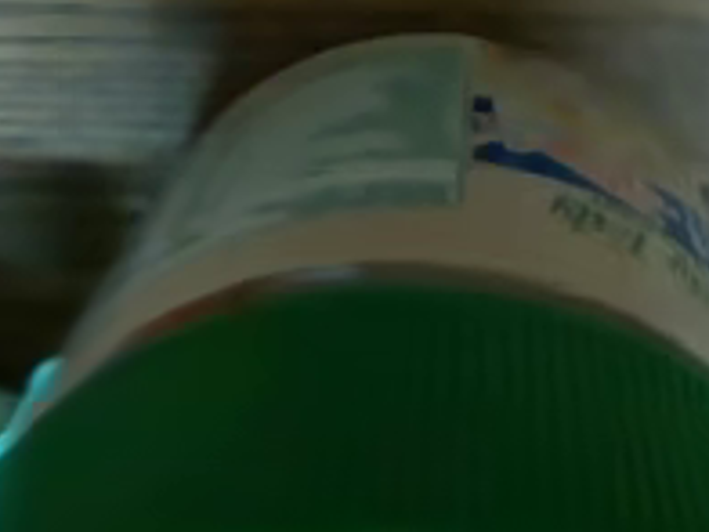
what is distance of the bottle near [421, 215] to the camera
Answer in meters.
I'd estimate 0.082 meters.

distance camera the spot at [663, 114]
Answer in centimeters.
Approximately 13.2 centimeters.

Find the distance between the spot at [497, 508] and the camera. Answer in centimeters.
About 5.8 centimeters from the camera.

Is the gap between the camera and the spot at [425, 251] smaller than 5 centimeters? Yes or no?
No.

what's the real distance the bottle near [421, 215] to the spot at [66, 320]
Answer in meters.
About 0.080 meters.

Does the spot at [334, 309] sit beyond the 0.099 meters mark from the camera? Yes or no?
No.

